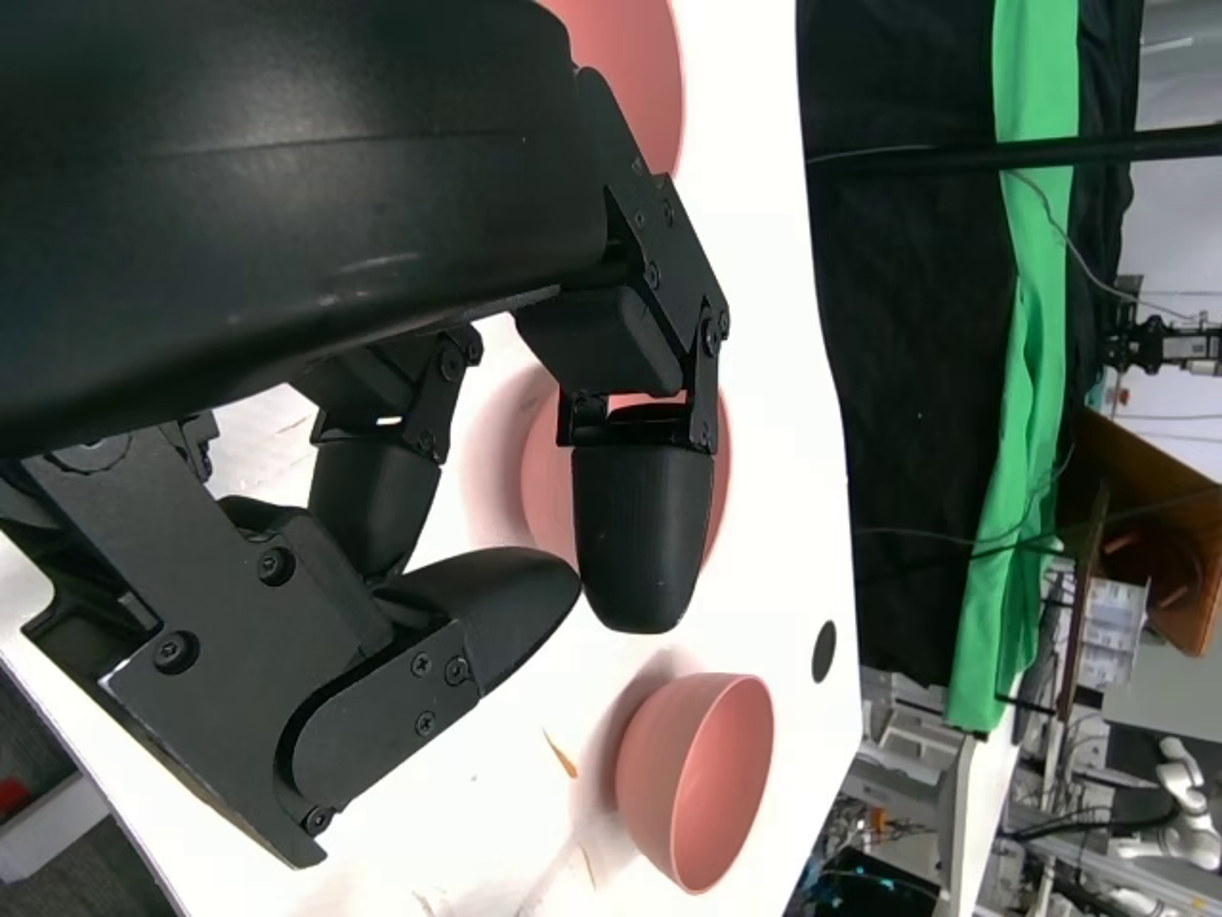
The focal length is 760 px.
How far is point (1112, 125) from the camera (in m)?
0.94
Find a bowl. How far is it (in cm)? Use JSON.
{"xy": [701, 810], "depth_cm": 48.2}
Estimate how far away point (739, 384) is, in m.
0.49
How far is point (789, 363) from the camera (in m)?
0.55
